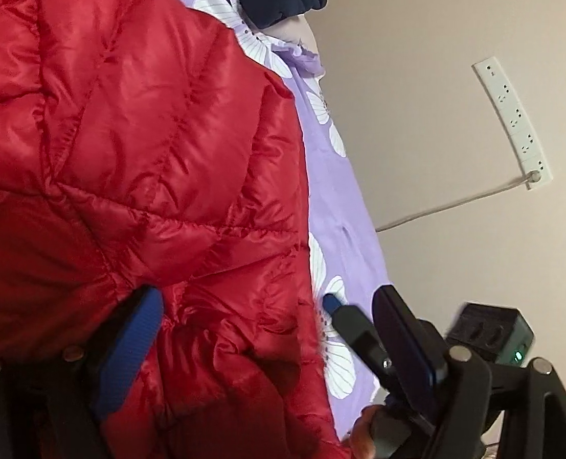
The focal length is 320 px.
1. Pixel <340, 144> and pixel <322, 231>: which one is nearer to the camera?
Of the two, pixel <340, 144> and pixel <322, 231>, the one nearest the camera is pixel <322, 231>.
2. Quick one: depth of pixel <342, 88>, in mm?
Pixel <342, 88> is at a depth of 1010 millimeters.
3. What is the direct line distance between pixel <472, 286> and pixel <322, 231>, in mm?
Measured point to point, pixel <472, 286> and pixel <322, 231> are 646 millimeters apart.
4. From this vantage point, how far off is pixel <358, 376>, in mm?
In camera coordinates, pixel <358, 376> has a depth of 392 millimeters.
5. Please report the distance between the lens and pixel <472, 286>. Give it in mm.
The camera is separated from pixel <472, 286> by 797 millimeters.
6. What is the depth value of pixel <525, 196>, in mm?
The distance between the lens and pixel <525, 196> is 700 millimeters.
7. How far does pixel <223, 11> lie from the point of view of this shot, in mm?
Seen from the camera, pixel <223, 11> lies at a depth of 384 millimeters.
